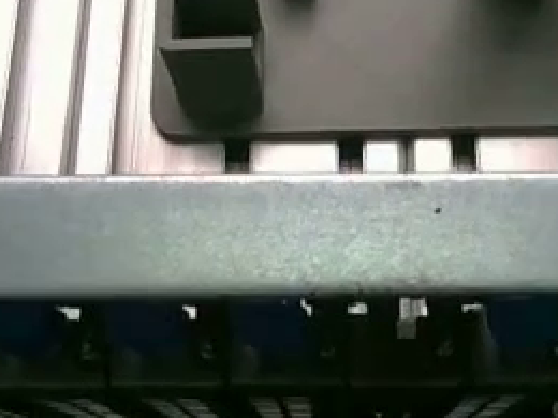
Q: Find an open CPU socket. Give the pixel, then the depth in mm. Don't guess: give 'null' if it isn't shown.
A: null
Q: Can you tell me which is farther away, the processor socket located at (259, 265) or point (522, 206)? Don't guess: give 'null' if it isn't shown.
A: null
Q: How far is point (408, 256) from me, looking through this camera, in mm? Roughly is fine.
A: 108 mm
